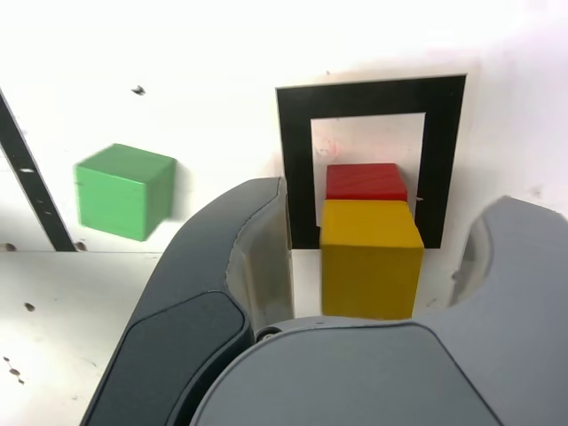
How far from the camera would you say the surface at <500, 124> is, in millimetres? It's 183 millimetres away.
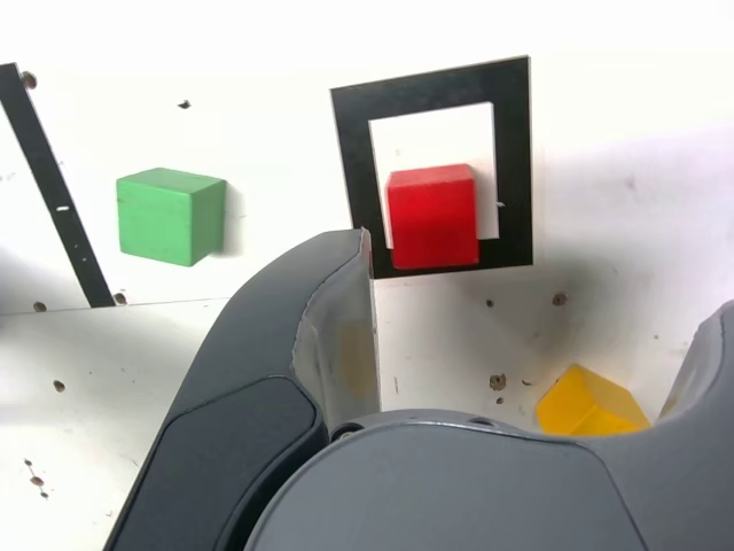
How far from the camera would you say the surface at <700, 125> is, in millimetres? It's 212 millimetres away.
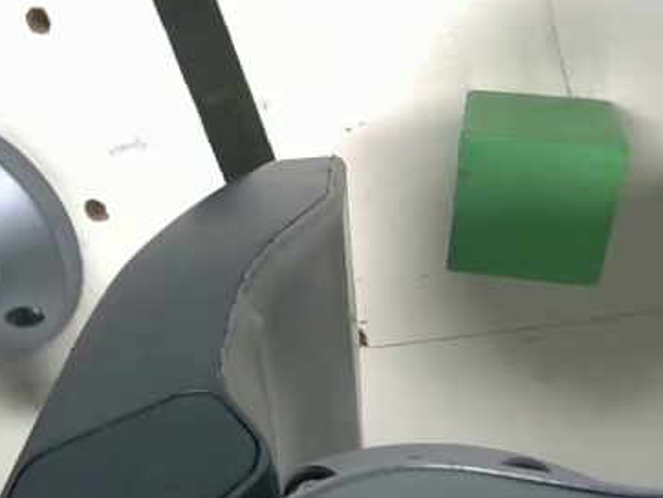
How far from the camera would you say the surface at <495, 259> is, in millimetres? It's 188 millimetres away.
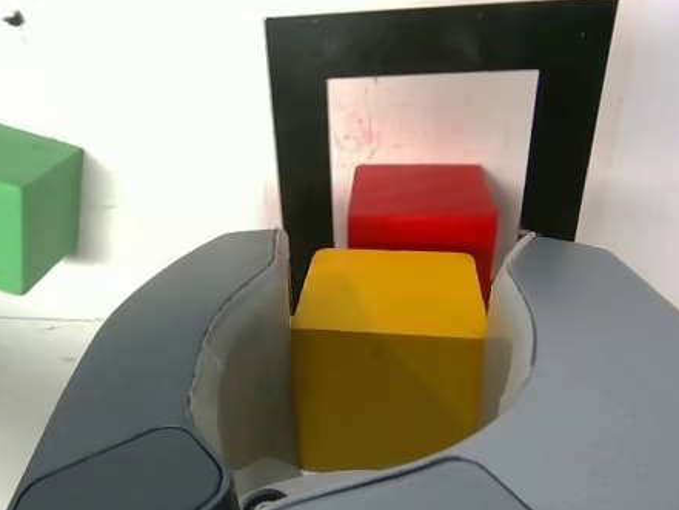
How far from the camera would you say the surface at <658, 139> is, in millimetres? It's 189 millimetres away.
